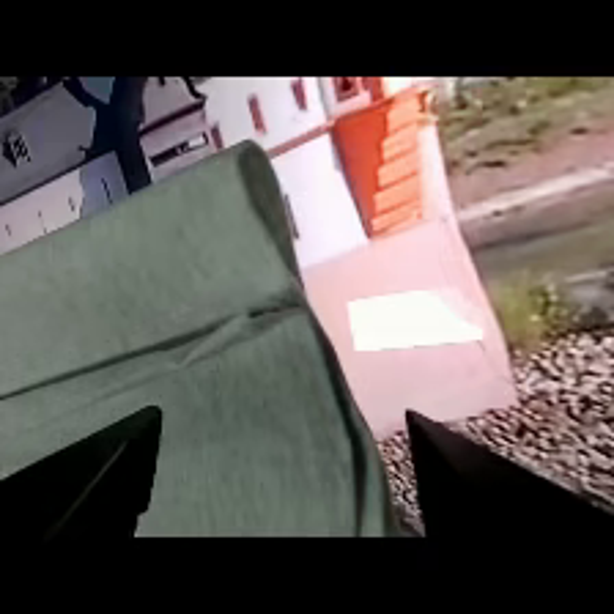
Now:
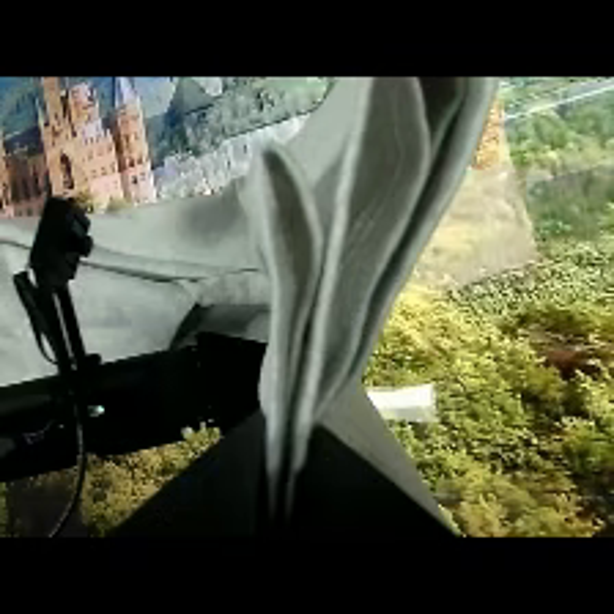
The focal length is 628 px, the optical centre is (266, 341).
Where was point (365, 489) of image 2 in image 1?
on the gripper
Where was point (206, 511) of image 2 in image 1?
on the gripper
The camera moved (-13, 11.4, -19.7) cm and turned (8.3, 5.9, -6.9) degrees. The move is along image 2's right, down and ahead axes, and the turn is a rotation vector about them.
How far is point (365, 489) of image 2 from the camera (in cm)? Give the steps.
Match in image 1: it moves with the camera, so can't triangulate
Depth by eye ≈ 14.2 cm
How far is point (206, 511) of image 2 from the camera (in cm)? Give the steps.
Match in image 1: it moves with the camera, so can't triangulate
Depth by eye ≈ 13.3 cm
